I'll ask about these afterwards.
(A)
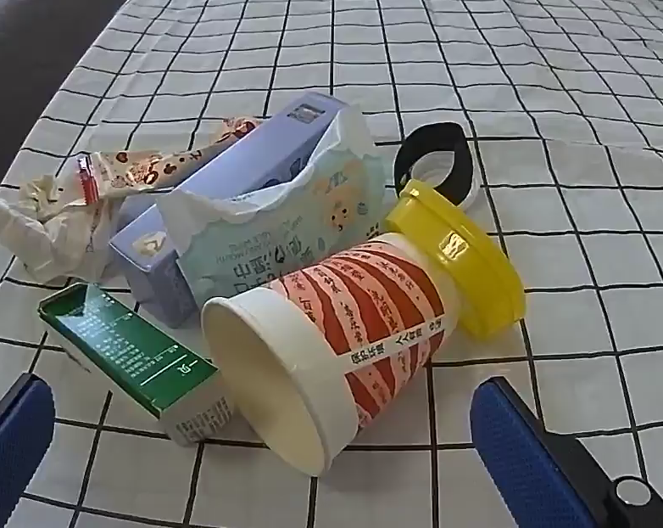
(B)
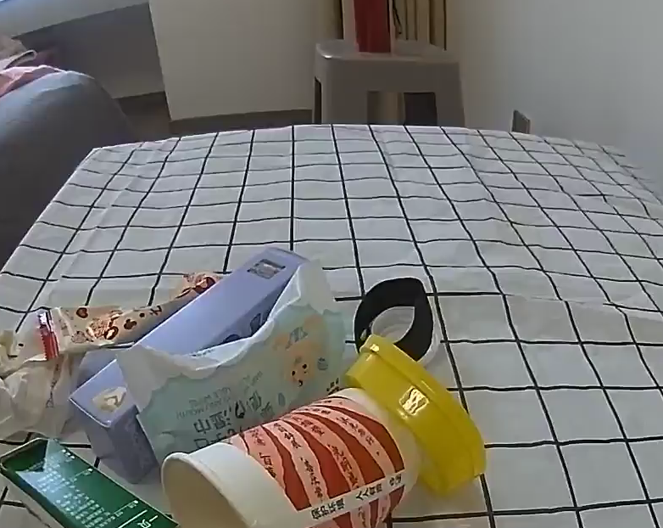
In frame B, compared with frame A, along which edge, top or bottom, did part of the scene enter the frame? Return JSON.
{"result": "top"}
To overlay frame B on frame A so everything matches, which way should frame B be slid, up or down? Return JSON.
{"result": "up"}
